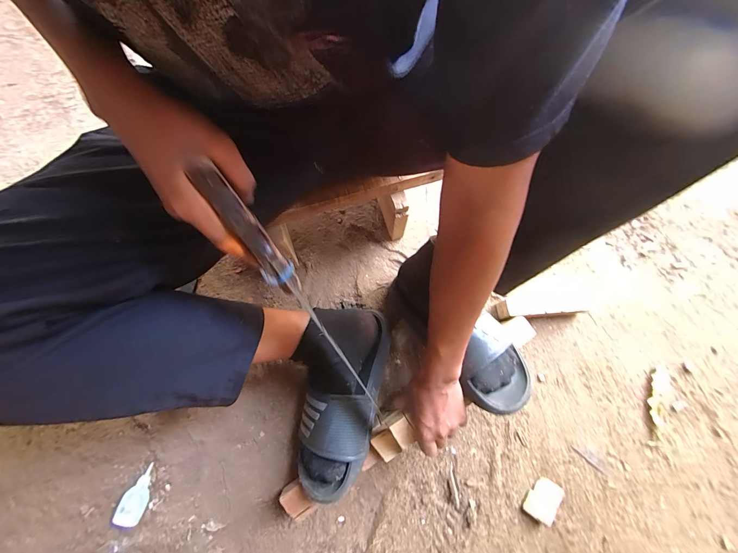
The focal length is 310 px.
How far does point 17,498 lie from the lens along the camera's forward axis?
0.455 m

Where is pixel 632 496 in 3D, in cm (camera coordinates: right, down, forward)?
(40.9, 34.1, 48.2)

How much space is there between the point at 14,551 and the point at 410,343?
2.088 ft

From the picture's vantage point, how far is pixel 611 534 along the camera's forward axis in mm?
469

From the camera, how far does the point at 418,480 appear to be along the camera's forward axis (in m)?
0.484

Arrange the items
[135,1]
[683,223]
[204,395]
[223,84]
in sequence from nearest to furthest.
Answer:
[135,1]
[223,84]
[204,395]
[683,223]

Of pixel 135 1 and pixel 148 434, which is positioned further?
pixel 148 434

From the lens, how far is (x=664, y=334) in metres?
0.569

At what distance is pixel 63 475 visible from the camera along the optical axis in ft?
1.564

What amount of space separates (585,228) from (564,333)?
0.303 meters

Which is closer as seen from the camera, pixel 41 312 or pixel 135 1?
pixel 135 1

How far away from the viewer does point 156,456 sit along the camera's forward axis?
0.497m

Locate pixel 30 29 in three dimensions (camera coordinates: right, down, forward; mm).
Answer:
(-835, -609, 768)

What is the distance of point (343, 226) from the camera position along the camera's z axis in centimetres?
60.3

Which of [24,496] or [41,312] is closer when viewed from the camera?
[41,312]

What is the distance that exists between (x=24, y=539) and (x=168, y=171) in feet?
2.004

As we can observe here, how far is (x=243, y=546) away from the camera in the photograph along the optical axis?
460 millimetres

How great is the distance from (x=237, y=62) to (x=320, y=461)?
438mm

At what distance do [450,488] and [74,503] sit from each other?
1.869ft

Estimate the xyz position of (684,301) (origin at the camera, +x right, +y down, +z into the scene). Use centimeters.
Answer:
(60.7, 4.8, 59.9)

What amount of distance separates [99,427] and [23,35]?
95.9cm

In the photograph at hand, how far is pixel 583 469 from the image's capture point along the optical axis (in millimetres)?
491

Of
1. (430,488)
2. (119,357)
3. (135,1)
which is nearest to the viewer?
(135,1)
